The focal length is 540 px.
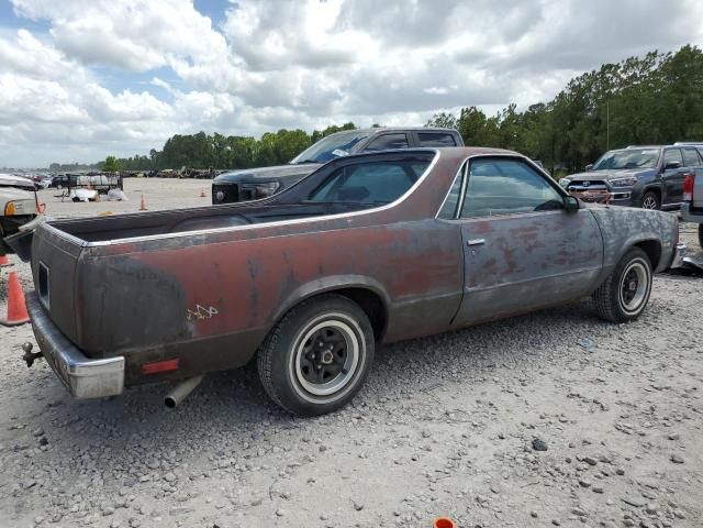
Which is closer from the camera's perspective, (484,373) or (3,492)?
(3,492)

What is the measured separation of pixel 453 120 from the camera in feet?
231

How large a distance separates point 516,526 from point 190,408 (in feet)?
6.41

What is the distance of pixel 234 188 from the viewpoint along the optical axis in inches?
306

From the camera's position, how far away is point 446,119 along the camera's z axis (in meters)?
71.8

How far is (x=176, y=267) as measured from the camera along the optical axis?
8.32 feet

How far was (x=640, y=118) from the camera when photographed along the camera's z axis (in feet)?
124

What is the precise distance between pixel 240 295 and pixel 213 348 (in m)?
0.29

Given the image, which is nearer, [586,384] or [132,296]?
[132,296]

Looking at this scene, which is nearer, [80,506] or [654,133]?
[80,506]

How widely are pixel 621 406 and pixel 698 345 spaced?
1.44 meters

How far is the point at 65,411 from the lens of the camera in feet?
10.6

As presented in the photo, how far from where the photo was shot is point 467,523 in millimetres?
2221

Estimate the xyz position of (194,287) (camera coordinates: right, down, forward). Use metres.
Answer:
(-0.74, 0.11, 2.57)

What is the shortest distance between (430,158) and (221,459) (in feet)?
7.47

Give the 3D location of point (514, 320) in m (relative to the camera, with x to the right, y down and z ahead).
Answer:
(1.43, 0.50, 4.76)

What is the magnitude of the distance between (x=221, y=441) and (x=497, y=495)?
143cm

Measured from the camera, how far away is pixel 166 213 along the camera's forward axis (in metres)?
4.00

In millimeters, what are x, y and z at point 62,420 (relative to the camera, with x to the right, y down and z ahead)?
(-1671, 904, 3123)

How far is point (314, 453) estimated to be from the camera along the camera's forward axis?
9.04 ft

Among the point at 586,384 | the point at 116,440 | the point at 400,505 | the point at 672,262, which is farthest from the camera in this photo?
the point at 672,262

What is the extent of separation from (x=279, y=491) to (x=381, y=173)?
234 cm

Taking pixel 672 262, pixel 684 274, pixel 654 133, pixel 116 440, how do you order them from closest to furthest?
pixel 116 440
pixel 672 262
pixel 684 274
pixel 654 133
